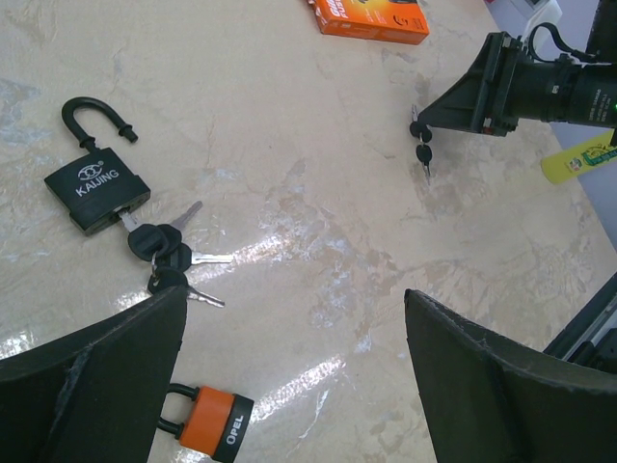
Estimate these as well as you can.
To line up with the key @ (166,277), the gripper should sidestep left.
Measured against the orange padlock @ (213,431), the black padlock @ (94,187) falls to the left in the image.
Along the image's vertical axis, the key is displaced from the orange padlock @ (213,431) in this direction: up.
